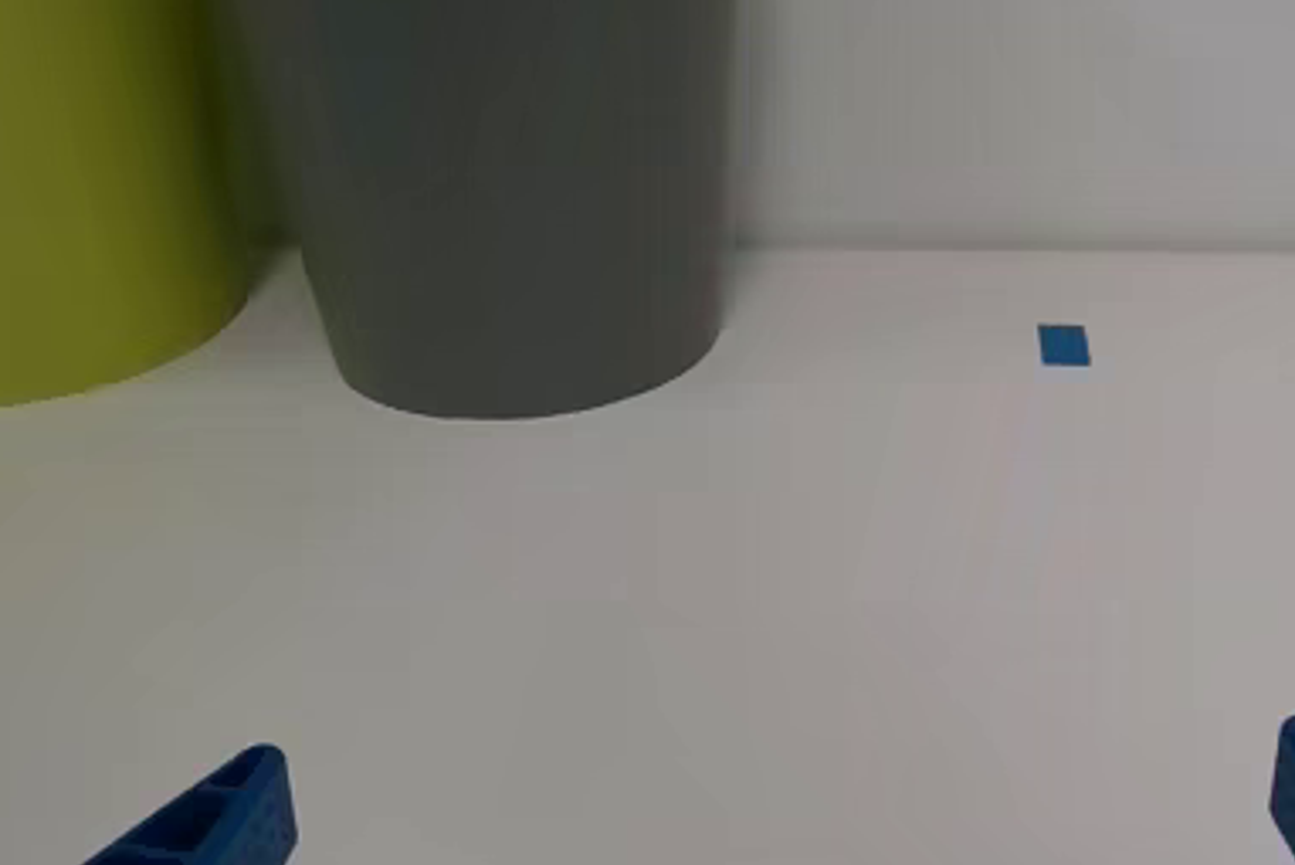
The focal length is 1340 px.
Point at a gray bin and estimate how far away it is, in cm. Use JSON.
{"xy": [493, 49], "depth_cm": 41.5}
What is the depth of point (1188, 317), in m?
0.56
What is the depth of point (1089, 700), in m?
0.35
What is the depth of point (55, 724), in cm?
34.1
